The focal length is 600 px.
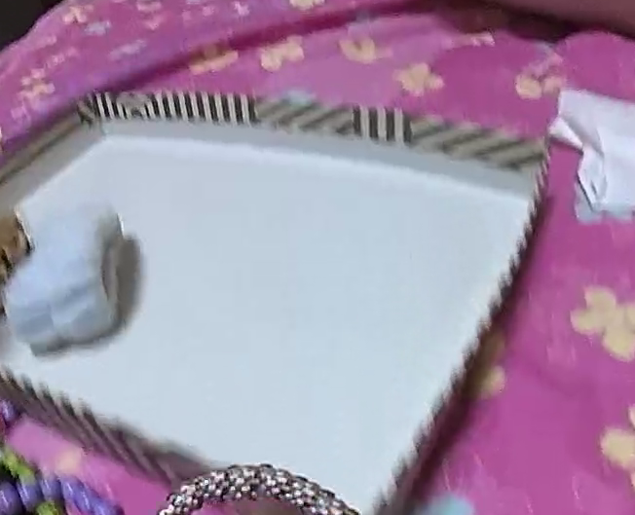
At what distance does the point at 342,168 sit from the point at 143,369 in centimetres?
16.8

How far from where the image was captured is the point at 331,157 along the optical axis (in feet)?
1.19

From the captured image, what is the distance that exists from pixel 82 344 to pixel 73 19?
0.68 m

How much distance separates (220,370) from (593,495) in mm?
155

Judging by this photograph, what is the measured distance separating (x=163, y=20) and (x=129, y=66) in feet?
0.74

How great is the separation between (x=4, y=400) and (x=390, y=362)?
16.8 centimetres

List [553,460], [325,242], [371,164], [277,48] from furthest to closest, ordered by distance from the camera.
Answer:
1. [277,48]
2. [371,164]
3. [325,242]
4. [553,460]

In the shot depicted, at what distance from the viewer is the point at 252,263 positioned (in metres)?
0.29

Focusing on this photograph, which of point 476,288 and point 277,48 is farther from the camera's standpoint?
point 277,48

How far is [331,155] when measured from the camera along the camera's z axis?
14.23 inches

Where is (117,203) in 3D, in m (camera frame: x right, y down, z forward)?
(-0.124, -0.038, 0.360)

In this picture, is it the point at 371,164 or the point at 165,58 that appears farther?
the point at 165,58

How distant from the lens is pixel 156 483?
20.8 cm

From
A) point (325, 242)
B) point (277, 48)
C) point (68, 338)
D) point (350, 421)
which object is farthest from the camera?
point (277, 48)

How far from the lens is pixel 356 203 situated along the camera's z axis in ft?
1.05

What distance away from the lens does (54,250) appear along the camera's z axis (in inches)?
10.13

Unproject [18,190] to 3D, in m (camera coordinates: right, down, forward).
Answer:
(-0.209, -0.059, 0.386)

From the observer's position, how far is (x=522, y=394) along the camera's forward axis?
21.5cm

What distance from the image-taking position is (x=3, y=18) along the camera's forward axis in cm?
134.2

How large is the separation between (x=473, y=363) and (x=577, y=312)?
0.194 ft

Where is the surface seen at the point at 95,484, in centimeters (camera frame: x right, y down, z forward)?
(-9.0, 8.5, 21.2)

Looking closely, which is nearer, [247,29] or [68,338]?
[68,338]

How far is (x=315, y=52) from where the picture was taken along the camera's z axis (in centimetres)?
49.8
